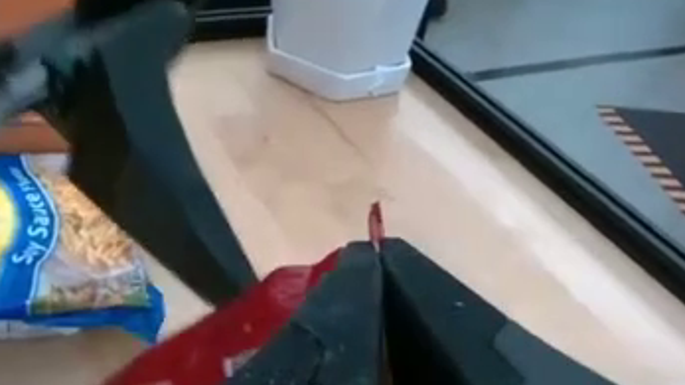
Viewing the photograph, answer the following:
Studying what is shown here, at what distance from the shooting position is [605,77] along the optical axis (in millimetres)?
2638

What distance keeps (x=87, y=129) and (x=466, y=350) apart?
12.2 cm

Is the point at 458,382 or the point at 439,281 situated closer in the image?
the point at 458,382

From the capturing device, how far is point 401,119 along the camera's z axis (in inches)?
19.61

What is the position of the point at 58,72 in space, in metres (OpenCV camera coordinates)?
(-0.070, -0.029, 0.151)

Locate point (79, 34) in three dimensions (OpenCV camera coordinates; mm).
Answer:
(-68, -41, 160)

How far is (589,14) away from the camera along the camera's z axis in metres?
3.194

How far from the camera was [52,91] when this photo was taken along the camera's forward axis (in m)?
0.153

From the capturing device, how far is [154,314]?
0.284m

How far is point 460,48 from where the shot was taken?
2.618 meters

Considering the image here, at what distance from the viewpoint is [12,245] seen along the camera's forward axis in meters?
0.286

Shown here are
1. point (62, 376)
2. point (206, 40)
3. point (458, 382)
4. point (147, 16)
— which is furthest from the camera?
point (206, 40)

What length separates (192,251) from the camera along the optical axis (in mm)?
152

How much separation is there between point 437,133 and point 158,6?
14.29 inches

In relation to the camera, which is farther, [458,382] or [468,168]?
[468,168]

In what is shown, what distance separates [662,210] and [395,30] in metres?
1.734

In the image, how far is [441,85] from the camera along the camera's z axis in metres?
0.538

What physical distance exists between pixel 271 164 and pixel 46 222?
0.516ft

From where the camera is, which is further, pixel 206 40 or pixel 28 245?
pixel 206 40

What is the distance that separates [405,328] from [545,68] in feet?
8.849

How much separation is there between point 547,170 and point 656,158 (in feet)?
6.385

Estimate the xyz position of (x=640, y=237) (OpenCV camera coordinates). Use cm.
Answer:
(18.9, 2.8, 41.7)

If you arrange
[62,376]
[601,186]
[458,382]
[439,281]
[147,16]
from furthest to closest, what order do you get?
[601,186], [62,376], [147,16], [439,281], [458,382]
